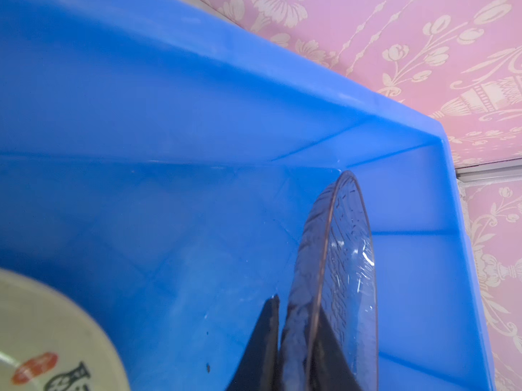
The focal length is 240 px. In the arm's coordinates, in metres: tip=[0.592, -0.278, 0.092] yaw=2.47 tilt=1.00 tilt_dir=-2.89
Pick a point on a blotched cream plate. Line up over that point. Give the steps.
Blotched cream plate: at (26, 340)
Where the gripper would land: (218, 287)
Gap right in the image ≈ -0.074 m
Gap up in the image ≈ -0.006 m
Image right, in the arm's axes = (cos(yaw), sin(yaw)) = (cos(2.47), sin(2.47)) = (-0.783, 0.622)
Image up, in the arm's axes = (-sin(yaw), cos(yaw)) = (-0.622, -0.783)
Move = gap right · image right + gap up · image up = -0.074 · (-0.783, 0.622) + (-0.006) · (-0.622, -0.783) = (0.062, -0.041) m
Target = tip + move = (0.592, -0.278) + (0.062, -0.041) = (0.654, -0.319) m
Distance to move = √(0.062² + (-0.041)²) = 0.074 m
Lined up already (within 0.02 m)? 0.074 ≥ 0.02, so no
